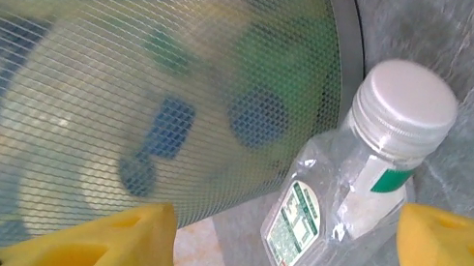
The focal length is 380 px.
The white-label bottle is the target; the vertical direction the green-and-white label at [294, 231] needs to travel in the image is up.
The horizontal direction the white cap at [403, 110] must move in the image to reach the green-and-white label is left.
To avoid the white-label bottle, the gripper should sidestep left.
